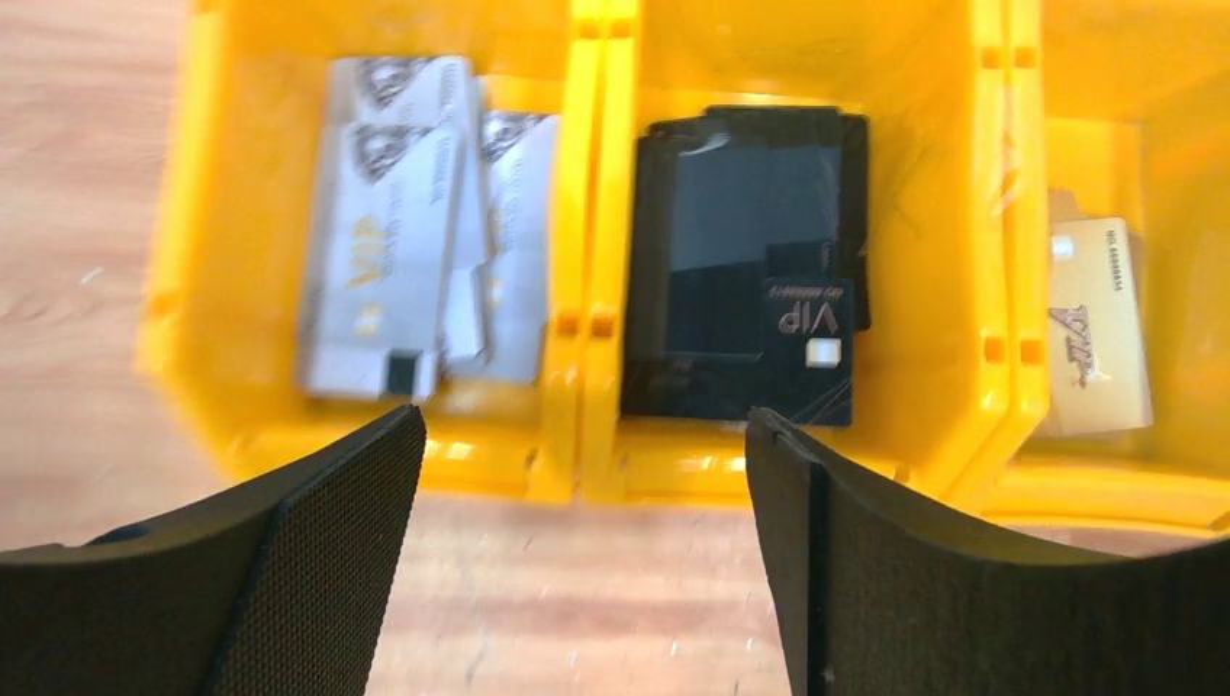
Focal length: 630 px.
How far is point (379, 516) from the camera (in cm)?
12.1
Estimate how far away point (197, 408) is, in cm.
18.3
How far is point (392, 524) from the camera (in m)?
0.129
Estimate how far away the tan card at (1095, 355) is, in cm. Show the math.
True size ≈ 8.7 cm
Edges: (1095, 219), (1095, 432)
Size in pixels = 432 - 219 = 213 px
Depth = focal length · true size / size in pixels = 630 · 8.7 / 213 = 25.7 cm
